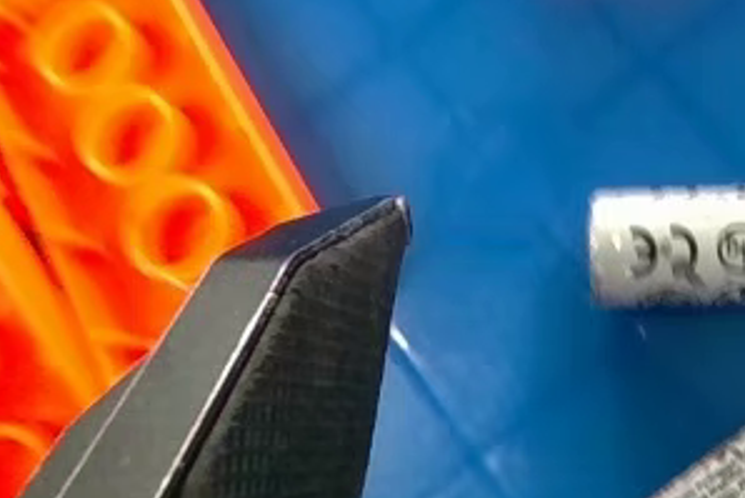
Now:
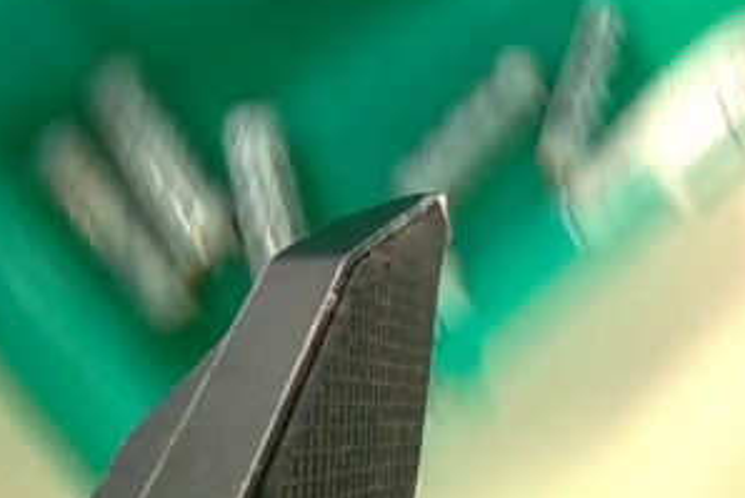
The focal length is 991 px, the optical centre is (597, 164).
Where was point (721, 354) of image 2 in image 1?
out of view
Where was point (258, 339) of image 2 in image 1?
on the gripper
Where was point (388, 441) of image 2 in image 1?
on the gripper
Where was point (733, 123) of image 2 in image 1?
out of view
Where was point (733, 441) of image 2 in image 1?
out of view
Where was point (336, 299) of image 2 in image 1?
on the gripper
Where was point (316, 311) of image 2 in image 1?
on the gripper
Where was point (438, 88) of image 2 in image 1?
out of view
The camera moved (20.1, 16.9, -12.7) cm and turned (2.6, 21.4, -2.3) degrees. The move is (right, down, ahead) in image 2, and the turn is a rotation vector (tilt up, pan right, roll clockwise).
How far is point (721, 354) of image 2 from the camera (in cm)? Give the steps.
In image 1: out of view, so can't triangulate
Depth by eye ≈ 23.9 cm
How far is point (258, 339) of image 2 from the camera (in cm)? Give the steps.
In image 1: it moves with the camera, so can't triangulate
Depth by eye ≈ 6.8 cm
